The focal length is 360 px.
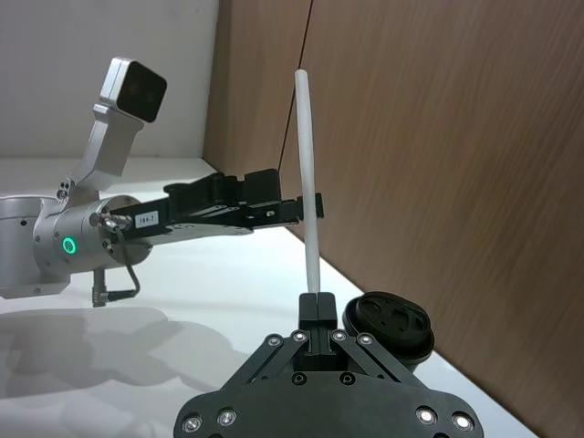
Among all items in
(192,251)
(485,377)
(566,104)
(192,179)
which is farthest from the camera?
(192,179)

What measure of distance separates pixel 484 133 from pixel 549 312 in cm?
20.2

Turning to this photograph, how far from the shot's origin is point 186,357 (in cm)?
38.7

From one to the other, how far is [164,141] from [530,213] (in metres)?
0.874

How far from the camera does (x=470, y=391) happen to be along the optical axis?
0.422 meters

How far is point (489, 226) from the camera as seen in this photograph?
1.337ft

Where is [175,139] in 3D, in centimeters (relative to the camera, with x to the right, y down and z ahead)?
(-32.5, -22.1, 98.7)

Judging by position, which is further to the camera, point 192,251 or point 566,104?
point 192,251

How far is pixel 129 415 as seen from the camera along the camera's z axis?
1.044 feet

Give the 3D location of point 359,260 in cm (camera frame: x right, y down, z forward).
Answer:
(10.5, 6.7, 57.9)

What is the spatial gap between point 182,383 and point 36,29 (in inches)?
30.93

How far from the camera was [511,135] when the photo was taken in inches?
14.91

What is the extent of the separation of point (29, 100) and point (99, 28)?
0.725 ft

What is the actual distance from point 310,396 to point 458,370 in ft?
1.409

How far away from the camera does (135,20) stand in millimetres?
805

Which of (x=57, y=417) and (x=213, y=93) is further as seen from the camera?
(x=213, y=93)

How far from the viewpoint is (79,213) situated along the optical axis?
10.79 inches

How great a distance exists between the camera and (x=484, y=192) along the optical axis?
0.408 meters

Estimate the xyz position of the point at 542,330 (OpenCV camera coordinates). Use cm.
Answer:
(26.3, 11.8, 37.5)

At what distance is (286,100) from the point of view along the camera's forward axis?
0.693 metres

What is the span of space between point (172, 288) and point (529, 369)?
440 mm

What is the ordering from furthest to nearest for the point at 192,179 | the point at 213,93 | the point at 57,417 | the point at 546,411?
1. the point at 213,93
2. the point at 192,179
3. the point at 546,411
4. the point at 57,417

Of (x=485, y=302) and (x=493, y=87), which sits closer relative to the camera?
(x=493, y=87)
